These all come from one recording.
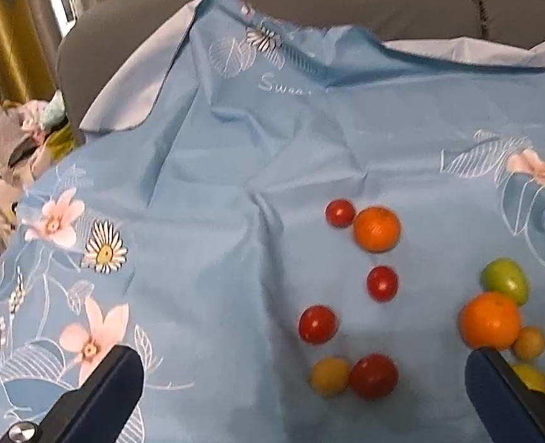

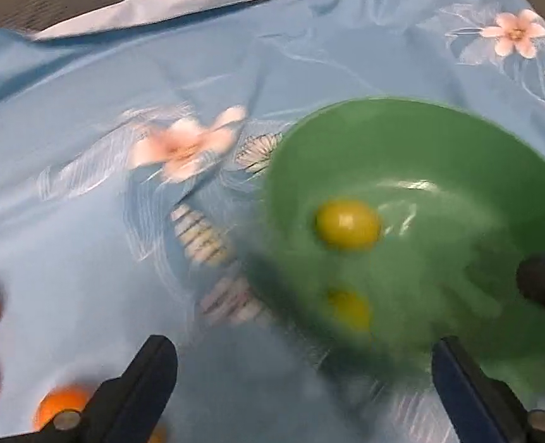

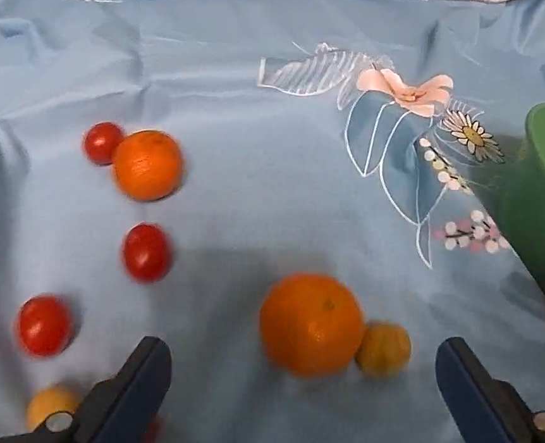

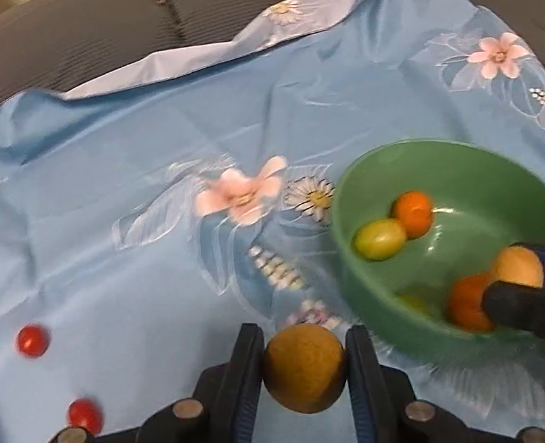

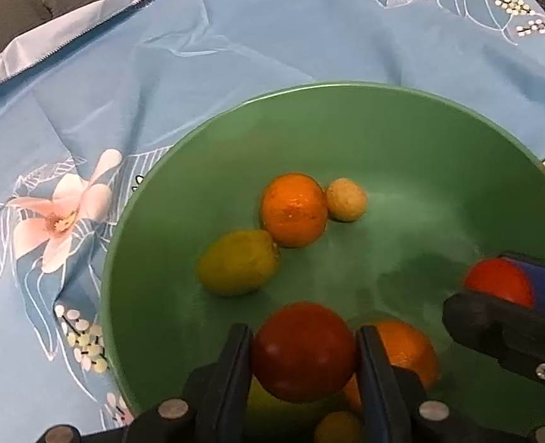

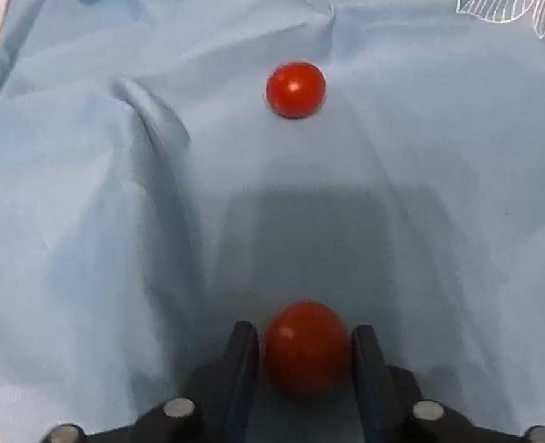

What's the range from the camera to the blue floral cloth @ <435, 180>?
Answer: 15.2 centimetres
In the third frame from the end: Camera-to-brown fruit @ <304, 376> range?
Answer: 9.9 centimetres
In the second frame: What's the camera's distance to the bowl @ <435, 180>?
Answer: 28.7 centimetres
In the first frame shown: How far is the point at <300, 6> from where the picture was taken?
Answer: 54.3 centimetres
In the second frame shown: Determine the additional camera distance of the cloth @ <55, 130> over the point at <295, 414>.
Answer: 18.3 centimetres
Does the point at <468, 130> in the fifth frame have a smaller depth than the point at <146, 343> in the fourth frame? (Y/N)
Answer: Y
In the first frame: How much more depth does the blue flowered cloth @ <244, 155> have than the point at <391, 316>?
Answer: 18.6 centimetres
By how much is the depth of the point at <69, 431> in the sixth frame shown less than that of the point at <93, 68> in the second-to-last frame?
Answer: 32.9 centimetres
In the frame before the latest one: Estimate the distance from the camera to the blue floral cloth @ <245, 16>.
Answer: 43.0 centimetres
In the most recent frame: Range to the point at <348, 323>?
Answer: 12.7 centimetres
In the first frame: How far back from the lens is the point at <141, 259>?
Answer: 36.2 centimetres
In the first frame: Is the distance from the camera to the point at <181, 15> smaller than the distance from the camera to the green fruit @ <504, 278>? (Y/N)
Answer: N
